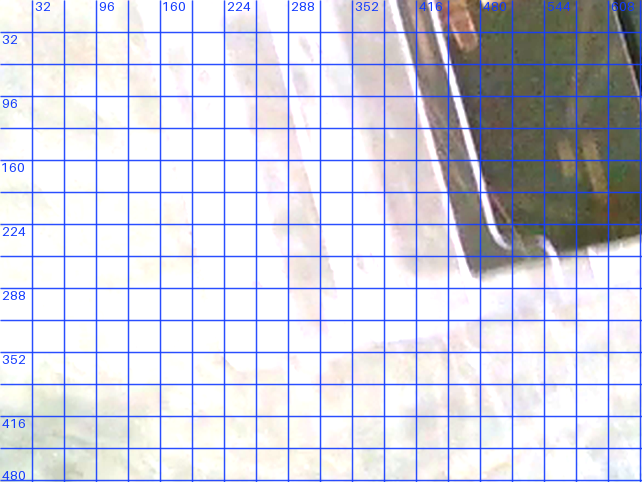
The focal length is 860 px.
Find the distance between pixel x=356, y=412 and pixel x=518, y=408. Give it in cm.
6.1

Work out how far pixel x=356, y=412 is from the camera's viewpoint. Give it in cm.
25.9

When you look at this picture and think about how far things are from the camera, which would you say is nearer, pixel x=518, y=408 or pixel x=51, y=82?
pixel x=51, y=82

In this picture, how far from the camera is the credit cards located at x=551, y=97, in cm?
20.8

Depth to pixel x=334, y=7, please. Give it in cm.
23.4

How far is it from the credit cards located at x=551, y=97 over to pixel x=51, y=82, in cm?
12.9

